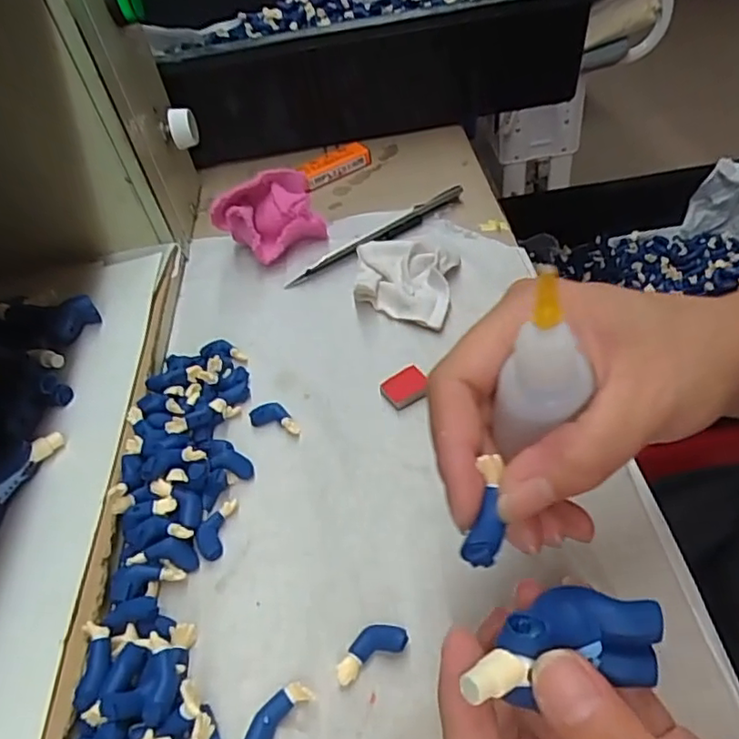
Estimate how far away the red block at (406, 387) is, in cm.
30.8
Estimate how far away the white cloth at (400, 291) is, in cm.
35.7
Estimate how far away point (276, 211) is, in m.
0.38
